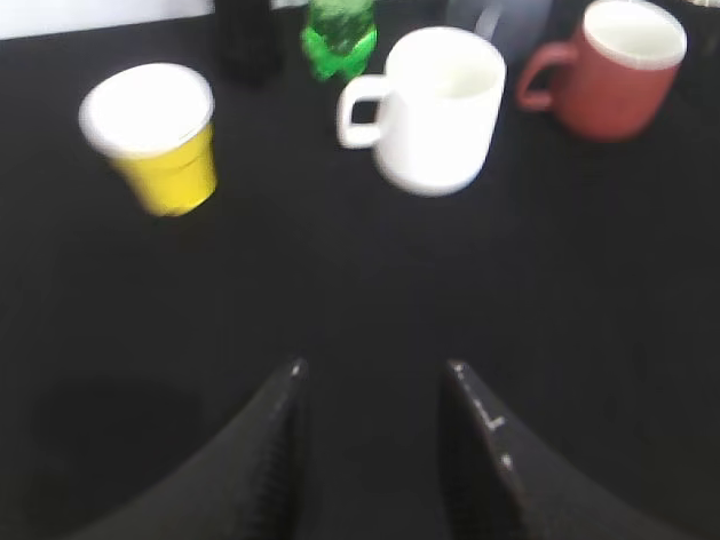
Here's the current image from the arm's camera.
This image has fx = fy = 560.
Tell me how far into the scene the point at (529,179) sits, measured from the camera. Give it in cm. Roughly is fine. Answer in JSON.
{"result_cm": 45}
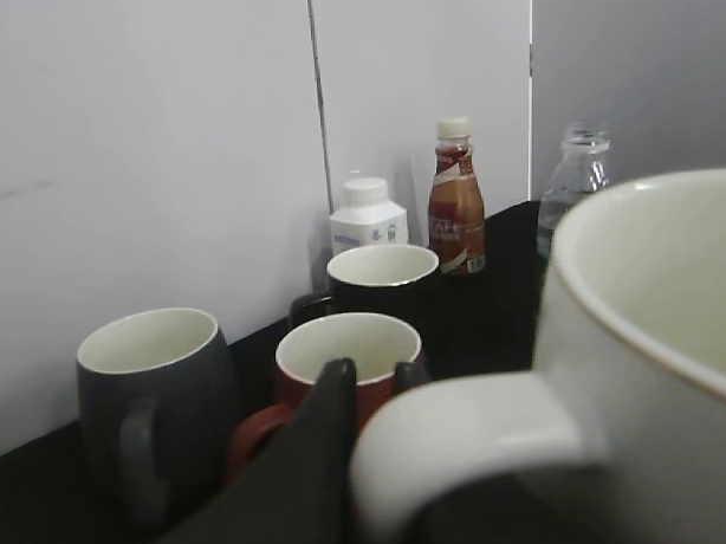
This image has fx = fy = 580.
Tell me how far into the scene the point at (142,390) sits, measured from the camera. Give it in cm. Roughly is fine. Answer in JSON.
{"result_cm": 30}
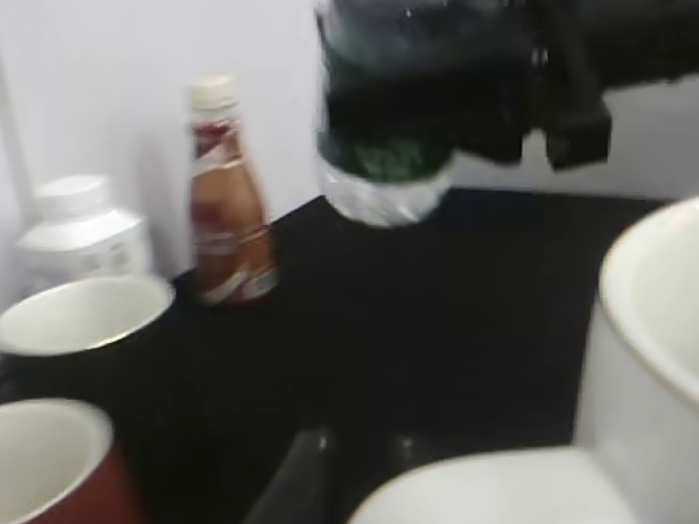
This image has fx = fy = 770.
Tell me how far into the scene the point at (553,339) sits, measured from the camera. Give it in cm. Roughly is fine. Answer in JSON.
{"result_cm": 49}
